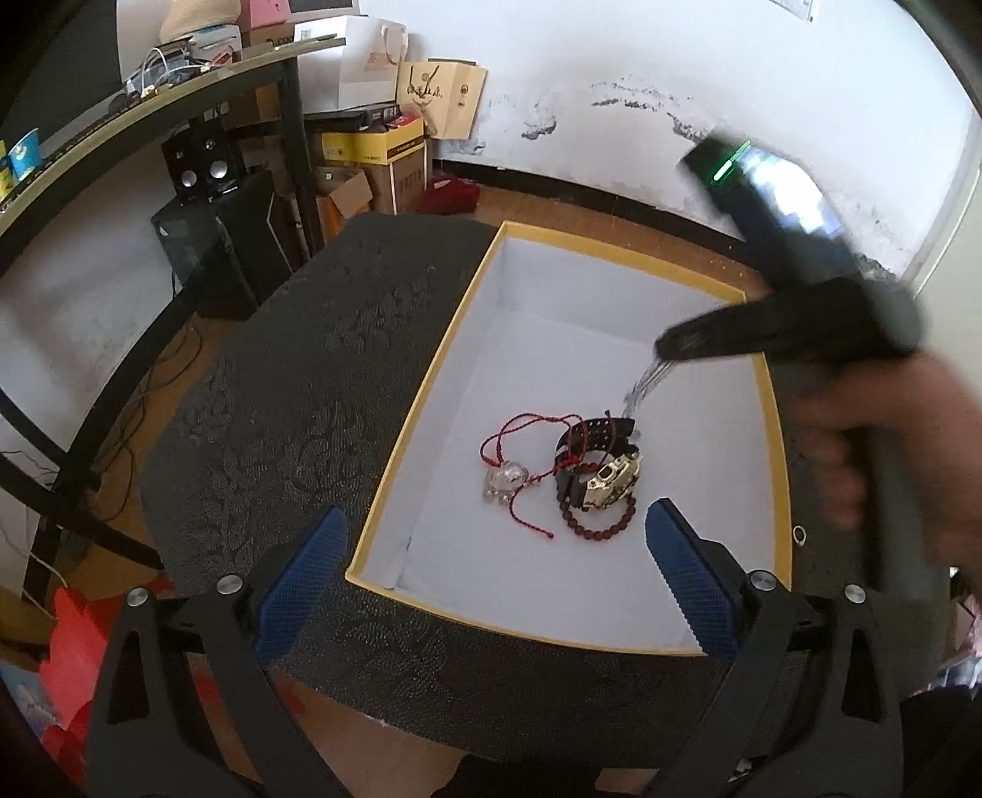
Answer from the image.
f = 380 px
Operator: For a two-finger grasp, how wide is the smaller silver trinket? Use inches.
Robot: 1.2 inches
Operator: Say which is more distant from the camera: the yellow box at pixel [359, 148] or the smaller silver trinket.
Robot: The yellow box
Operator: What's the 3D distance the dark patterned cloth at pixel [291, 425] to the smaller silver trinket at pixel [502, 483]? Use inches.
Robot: 7.6 inches
